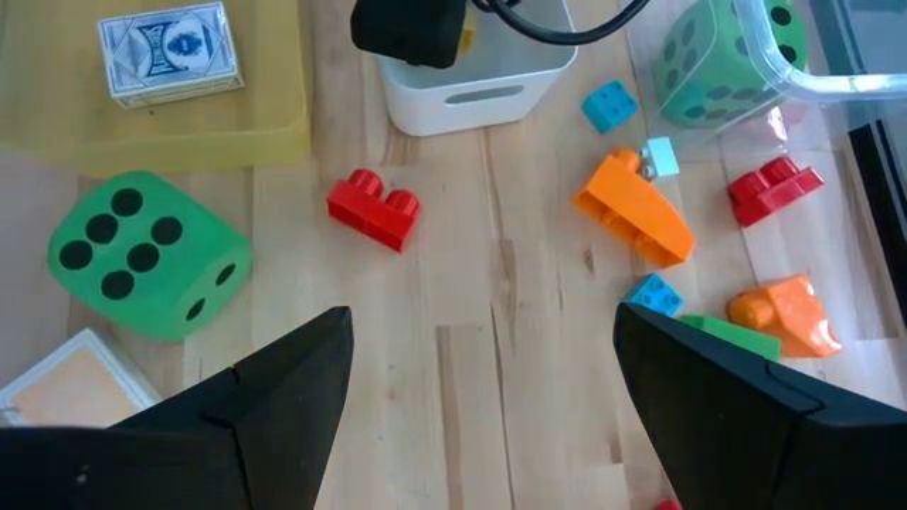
Q1. If the picture were rotated 270 degrees clockwise, would the green die seen at (149, 259) appear above or below the red block seen at (383, 218)?
A1. Below.

Q2. With x counting up from the image's left edge, would assigning the green die seen at (149, 259)'s x to the red block seen at (383, 218) by mistake give an x that is too large or too small?
A2. Too small.

